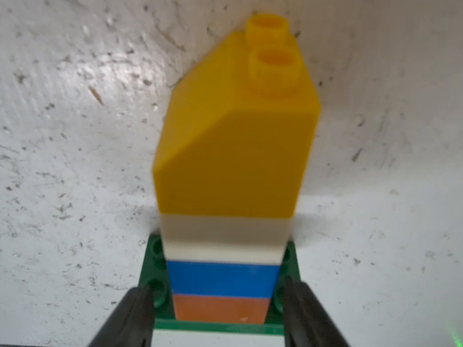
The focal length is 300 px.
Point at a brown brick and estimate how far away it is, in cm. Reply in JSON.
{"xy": [221, 308], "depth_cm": 10.6}
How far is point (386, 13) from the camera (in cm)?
7.6
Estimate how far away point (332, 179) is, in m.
0.111
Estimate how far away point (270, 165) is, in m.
0.069
